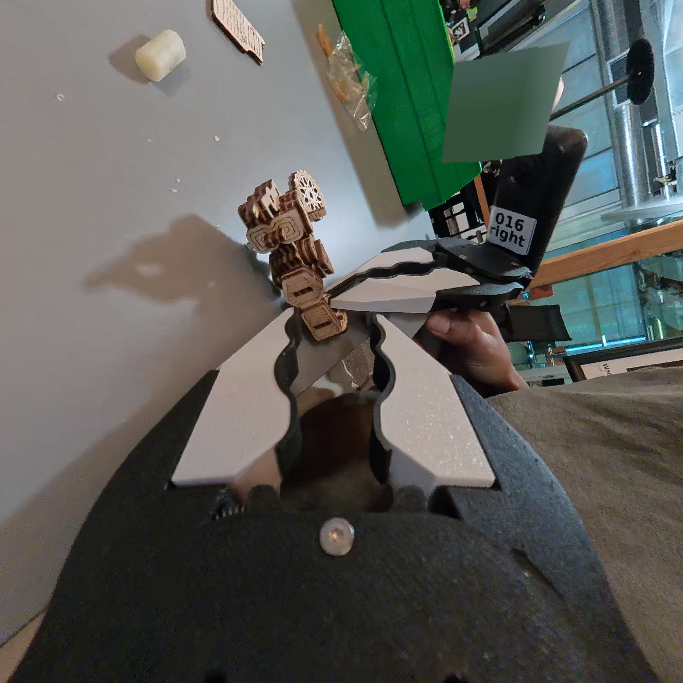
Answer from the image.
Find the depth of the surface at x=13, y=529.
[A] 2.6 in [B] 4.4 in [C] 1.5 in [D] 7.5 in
[A]
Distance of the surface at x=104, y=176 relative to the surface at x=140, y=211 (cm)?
1.3 cm
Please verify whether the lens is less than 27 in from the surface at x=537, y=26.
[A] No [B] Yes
[A]
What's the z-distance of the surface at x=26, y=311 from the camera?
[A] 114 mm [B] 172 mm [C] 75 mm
[C]
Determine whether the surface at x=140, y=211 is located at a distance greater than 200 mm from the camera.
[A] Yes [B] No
[B]
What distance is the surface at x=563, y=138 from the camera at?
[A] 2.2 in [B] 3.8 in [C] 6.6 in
[C]
